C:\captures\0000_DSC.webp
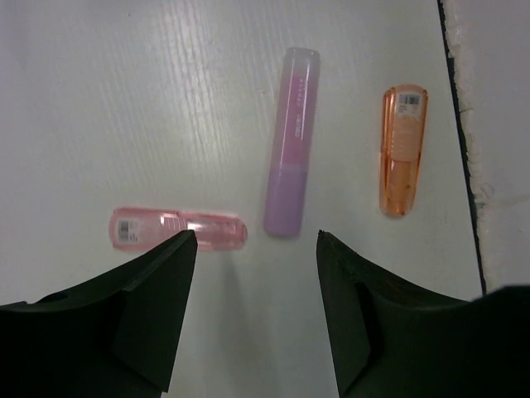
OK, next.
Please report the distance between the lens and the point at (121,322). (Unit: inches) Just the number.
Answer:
3.1
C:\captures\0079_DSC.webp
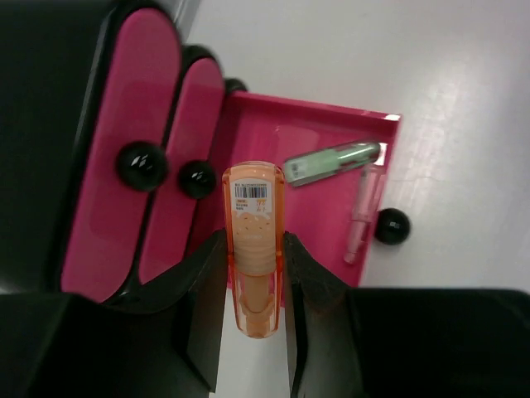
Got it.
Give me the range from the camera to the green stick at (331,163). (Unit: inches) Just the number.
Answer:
11.0
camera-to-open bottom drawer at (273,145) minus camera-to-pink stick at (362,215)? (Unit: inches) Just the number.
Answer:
1.9
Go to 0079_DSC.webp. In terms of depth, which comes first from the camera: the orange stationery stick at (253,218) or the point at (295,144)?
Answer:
orange stationery stick at (253,218)
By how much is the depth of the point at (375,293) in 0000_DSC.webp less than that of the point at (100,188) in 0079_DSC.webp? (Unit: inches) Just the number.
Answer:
4.0
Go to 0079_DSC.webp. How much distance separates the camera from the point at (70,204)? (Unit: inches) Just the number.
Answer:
6.6
